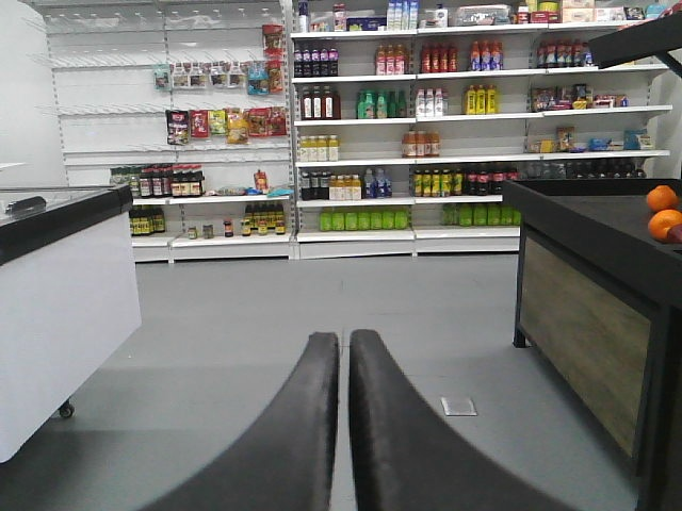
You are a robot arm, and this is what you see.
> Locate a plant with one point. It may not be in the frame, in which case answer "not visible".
not visible
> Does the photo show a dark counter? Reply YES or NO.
YES
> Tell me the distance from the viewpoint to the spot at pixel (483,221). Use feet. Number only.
13.3
